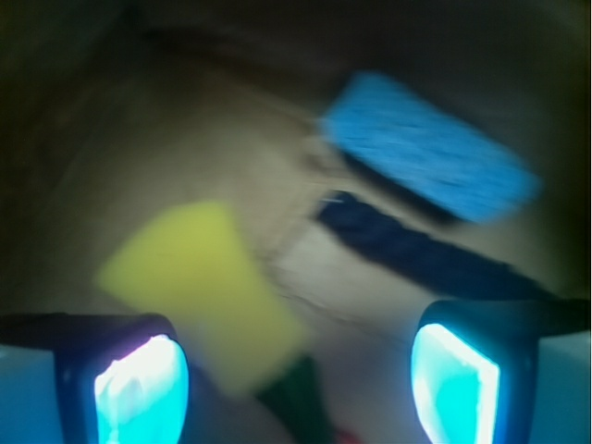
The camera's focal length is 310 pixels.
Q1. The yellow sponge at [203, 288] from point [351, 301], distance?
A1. 6 cm

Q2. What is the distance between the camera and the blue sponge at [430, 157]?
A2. 10 cm

